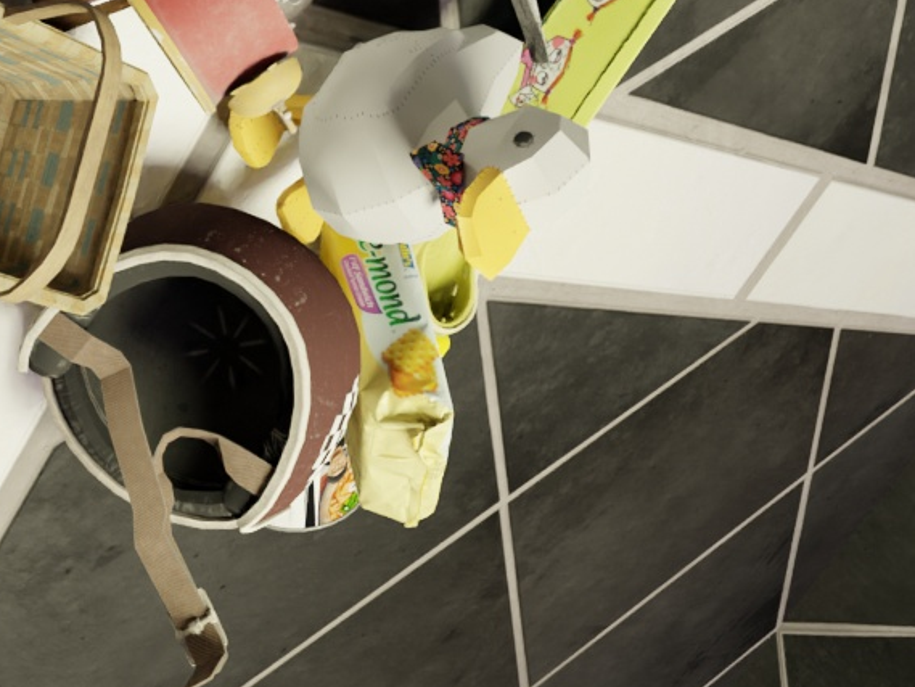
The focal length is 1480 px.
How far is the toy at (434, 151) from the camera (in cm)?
99.4
